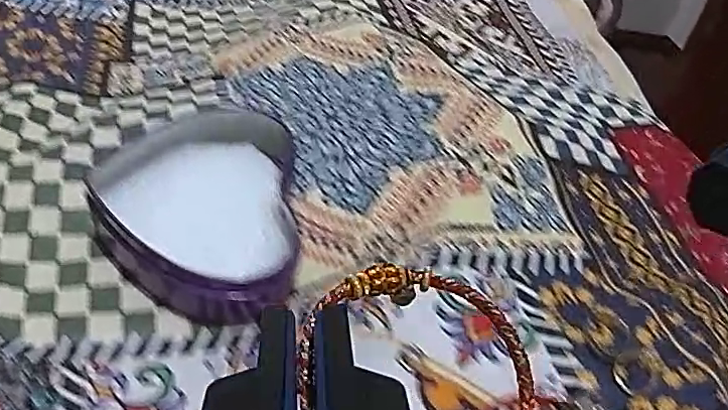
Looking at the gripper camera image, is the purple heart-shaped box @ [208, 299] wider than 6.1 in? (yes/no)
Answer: No.
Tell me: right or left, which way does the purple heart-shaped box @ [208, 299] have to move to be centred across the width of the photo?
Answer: Right.
